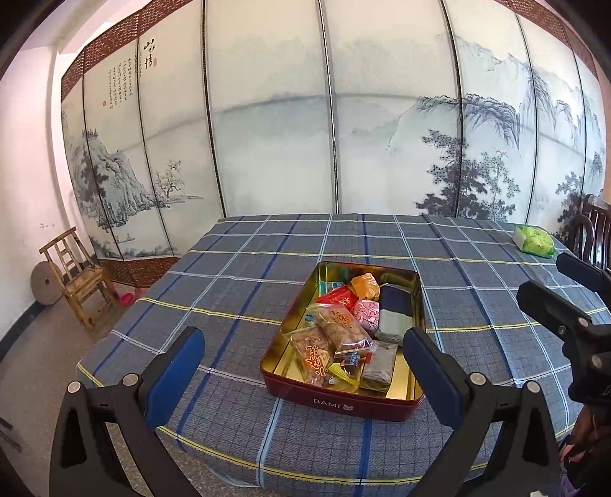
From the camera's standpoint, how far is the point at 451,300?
0.356 m

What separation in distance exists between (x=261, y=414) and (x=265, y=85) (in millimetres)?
971

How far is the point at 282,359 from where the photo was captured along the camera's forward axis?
28.8 centimetres

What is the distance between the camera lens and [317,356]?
256 millimetres

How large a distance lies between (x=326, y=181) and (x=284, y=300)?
608mm

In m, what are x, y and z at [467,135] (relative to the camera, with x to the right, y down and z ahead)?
(0.619, -0.443, 0.676)

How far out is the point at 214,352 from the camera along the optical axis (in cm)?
30.2

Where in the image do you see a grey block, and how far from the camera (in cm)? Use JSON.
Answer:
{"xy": [393, 324], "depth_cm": 29.9}

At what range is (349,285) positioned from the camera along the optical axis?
415 mm

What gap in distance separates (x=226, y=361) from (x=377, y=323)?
0.213m

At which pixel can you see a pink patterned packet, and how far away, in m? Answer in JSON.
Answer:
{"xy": [367, 312], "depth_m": 0.301}

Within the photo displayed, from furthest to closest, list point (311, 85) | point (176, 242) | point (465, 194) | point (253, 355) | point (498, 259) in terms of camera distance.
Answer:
point (176, 242), point (465, 194), point (311, 85), point (498, 259), point (253, 355)

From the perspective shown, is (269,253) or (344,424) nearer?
(344,424)

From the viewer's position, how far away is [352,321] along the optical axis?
0.288 meters

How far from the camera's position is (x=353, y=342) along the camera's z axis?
0.254 meters

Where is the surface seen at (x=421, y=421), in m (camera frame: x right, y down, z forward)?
(0.130, 0.188, 0.185)

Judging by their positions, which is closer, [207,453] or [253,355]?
[207,453]

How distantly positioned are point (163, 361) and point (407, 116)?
0.929m

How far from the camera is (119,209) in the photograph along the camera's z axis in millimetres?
1157
